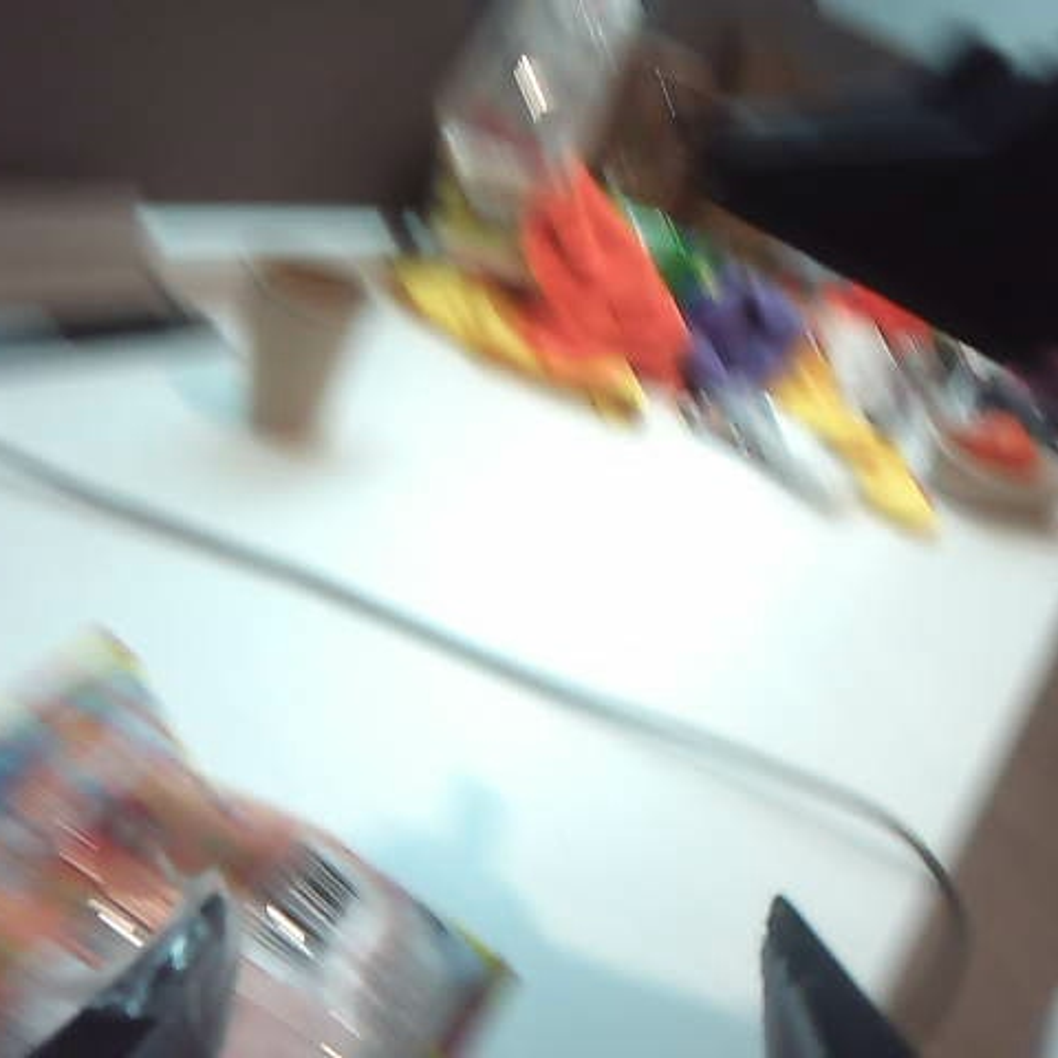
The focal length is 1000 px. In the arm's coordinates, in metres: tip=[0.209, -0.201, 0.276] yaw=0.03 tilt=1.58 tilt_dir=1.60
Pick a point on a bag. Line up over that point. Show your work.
Bag: at (67, 838)
Where the gripper would land: below the picture
Offset right in the picture ≈ -0.085 m
Offset up in the picture ≈ 0.119 m
Picture right, in the arm's axes = (cos(yaw), sin(yaw)) = (cos(0.03), sin(0.03)) = (1.000, 0.030)
Picture up, in the arm's axes = (-sin(yaw), cos(yaw)) = (-0.030, 1.000)
Move = offset right × picture right + offset up × picture up = -0.085 × (1.000, 0.030) + 0.119 × (-0.030, 1.000) = (-0.089, 0.116) m
Goal = tip + move = (0.209, -0.201) + (-0.089, 0.116) = (0.120, -0.085) m
Distance to move = √((-0.089)² + 0.116²) = 0.146 m
Lined up already (within 0.02 m)? 0.146 ≥ 0.02, so no
